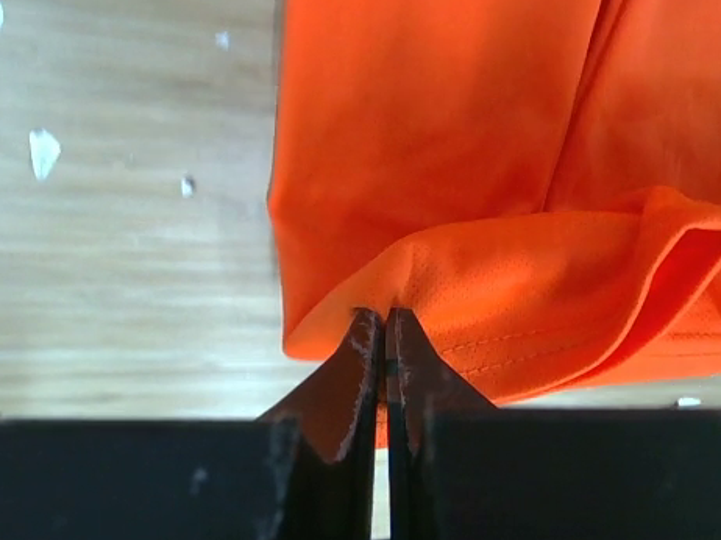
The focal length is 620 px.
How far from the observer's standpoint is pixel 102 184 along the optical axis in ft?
0.711

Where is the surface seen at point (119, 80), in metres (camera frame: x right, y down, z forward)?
(-0.078, -0.061, 0.199)

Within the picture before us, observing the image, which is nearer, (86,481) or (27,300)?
(86,481)

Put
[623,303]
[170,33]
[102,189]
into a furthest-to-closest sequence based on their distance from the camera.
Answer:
[102,189], [170,33], [623,303]

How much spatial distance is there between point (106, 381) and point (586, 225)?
0.201 metres

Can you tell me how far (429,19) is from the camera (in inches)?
7.83

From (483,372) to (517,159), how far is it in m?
0.098

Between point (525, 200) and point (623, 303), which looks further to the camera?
point (525, 200)

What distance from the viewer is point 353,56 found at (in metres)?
0.201

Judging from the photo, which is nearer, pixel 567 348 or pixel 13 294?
pixel 567 348

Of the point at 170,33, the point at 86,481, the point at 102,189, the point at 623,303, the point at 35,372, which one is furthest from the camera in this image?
the point at 35,372

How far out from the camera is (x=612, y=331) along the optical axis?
0.528ft

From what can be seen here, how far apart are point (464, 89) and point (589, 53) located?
5.1 cm

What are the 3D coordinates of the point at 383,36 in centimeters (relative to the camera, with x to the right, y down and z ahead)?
(0.8, -7.7, 19.9)

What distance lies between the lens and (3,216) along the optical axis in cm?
21.7

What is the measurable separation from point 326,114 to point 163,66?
55mm

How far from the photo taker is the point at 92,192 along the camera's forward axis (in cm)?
21.8

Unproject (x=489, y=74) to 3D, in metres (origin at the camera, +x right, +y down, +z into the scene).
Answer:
(0.046, -0.070, 0.212)

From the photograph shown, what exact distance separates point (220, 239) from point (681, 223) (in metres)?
0.159

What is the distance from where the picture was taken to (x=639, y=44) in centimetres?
21.7

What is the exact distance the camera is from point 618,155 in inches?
9.29

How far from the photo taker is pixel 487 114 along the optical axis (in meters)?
0.219

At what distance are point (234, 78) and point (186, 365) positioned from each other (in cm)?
12.4
